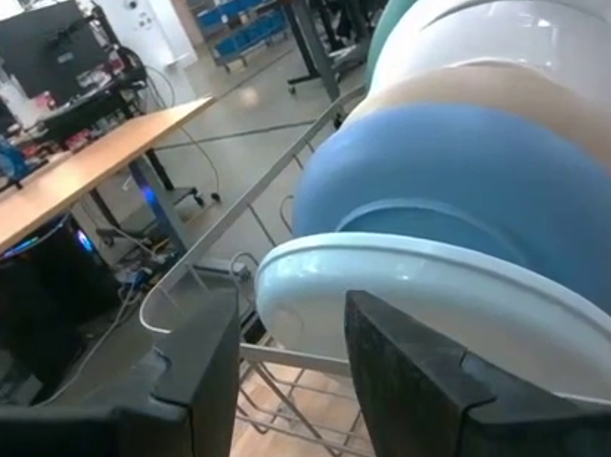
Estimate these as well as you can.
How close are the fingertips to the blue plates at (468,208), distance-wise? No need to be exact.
14 centimeters

